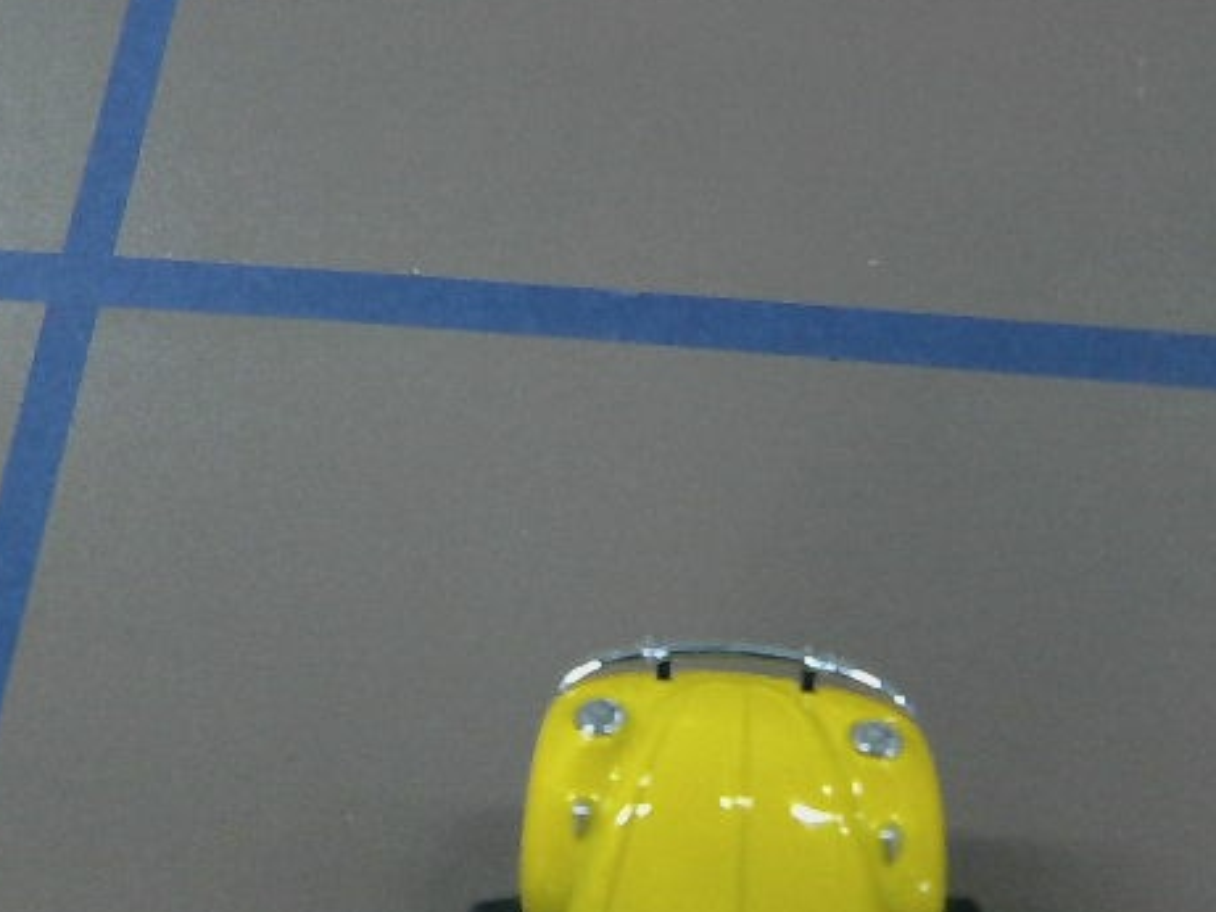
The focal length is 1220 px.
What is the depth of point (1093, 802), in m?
0.191
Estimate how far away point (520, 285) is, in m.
0.223
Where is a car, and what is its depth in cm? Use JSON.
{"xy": [721, 784], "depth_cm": 13.0}
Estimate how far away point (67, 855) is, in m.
0.196
